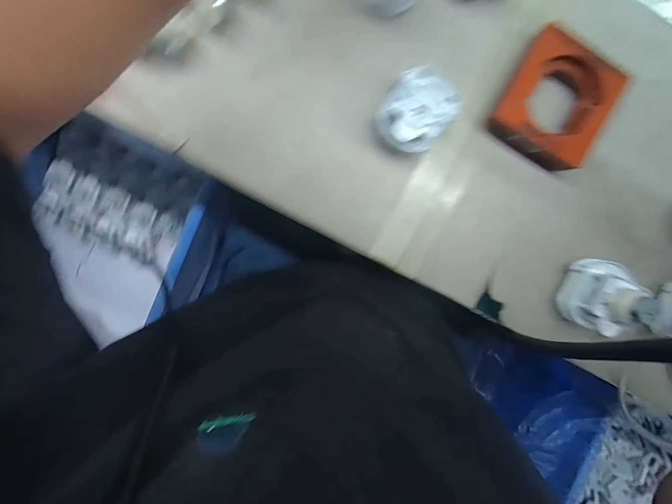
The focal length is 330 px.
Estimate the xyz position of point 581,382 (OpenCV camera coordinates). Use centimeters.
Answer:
(44.3, 23.6, 59.4)

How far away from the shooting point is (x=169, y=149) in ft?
1.00

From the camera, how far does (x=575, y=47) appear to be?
0.30m

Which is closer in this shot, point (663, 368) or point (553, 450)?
point (663, 368)

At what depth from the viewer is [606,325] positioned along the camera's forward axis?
0.31 m

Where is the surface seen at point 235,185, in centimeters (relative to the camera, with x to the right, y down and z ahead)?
(-9.9, -6.5, 32.3)

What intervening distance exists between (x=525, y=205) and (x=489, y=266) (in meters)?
0.07

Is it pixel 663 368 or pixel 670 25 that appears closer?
pixel 670 25

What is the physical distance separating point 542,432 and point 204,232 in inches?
29.09

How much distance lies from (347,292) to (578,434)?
1.924 ft

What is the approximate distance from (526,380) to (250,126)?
2.596ft

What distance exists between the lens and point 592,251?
388mm

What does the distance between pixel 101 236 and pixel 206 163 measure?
53.8 cm

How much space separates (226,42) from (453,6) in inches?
8.48

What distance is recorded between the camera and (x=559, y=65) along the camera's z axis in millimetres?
307

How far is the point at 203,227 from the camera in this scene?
494mm

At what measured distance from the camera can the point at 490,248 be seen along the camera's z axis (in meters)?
0.35

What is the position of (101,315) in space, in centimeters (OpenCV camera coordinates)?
(-48.7, 13.1, 68.7)

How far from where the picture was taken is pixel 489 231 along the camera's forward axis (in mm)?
348

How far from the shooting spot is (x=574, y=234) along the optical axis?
38.0 cm

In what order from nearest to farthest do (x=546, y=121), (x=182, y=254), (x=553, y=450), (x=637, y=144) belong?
(x=546, y=121), (x=637, y=144), (x=182, y=254), (x=553, y=450)

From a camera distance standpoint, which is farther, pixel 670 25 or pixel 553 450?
pixel 553 450

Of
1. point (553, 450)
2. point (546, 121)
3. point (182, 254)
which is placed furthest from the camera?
point (553, 450)
